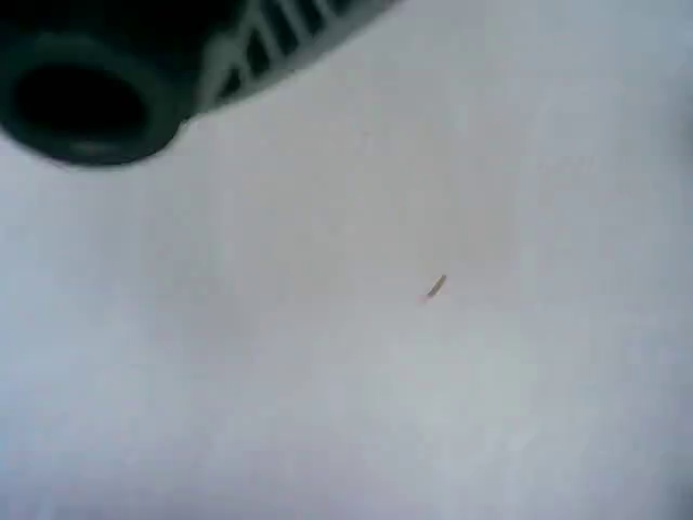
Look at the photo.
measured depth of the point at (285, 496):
0.22 m.
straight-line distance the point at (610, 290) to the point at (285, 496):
0.16 m.
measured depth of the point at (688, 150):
0.20 m.
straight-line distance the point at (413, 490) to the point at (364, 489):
0.02 m.
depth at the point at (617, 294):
0.20 m.
